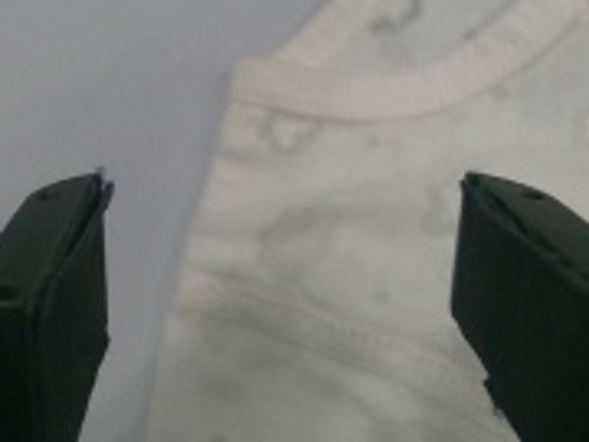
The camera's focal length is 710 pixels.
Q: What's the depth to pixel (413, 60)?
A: Approximately 6.5 inches.
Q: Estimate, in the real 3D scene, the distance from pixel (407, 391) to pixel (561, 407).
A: 1.9 inches
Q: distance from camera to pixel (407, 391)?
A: Its depth is about 5.0 inches.
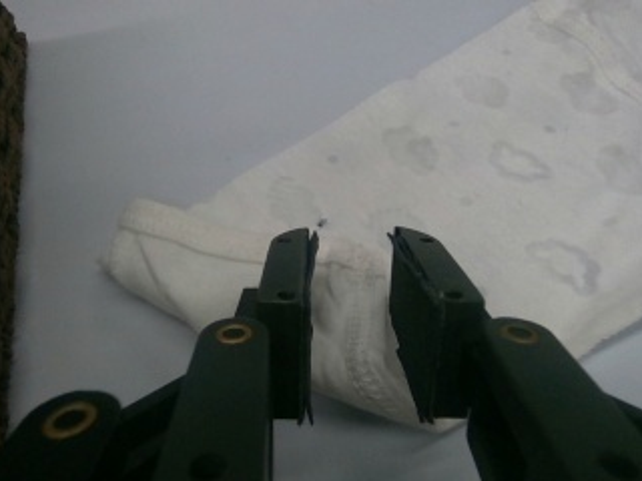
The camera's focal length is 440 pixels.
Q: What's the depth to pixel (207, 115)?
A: Approximately 6.2 inches.
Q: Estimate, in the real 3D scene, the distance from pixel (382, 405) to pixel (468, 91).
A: 4.5 inches
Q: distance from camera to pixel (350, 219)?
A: Its depth is about 5.2 inches.
